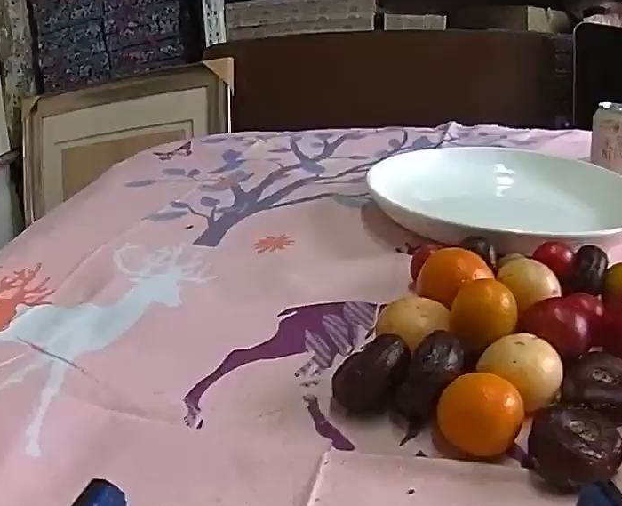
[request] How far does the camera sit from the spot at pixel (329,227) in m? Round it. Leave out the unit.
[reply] 0.46
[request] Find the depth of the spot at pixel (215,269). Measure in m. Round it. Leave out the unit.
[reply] 0.42
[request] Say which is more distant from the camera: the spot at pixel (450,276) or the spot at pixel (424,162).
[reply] spot at pixel (424,162)
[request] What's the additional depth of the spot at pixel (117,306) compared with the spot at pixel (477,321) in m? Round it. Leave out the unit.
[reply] 0.10
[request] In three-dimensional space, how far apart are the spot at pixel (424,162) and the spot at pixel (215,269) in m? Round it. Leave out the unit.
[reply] 0.26
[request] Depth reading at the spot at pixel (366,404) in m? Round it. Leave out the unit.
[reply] 0.25
